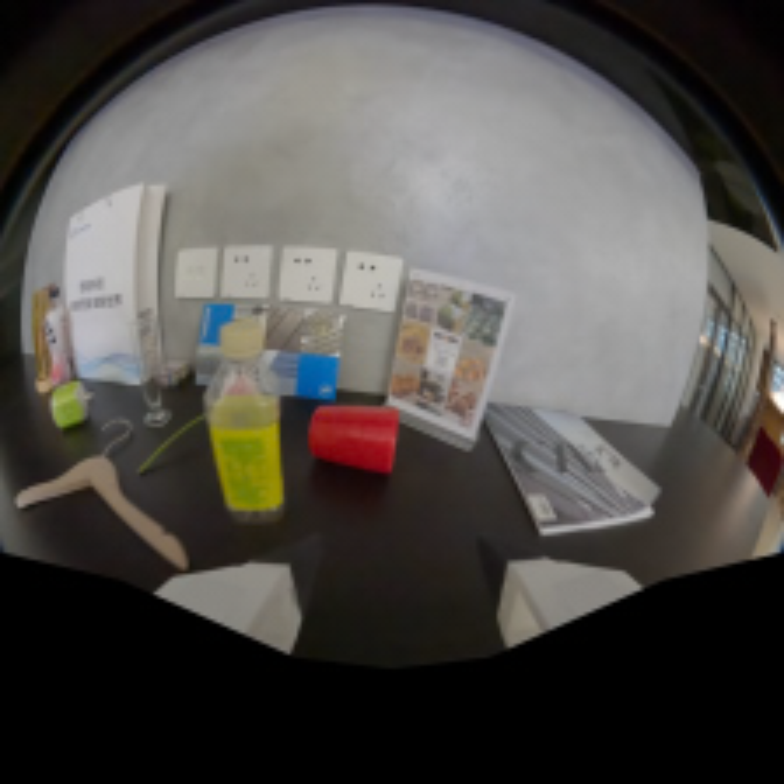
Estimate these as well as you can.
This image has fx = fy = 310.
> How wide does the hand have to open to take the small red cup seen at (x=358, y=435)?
about 2 in
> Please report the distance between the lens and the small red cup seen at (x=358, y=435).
about 12 in
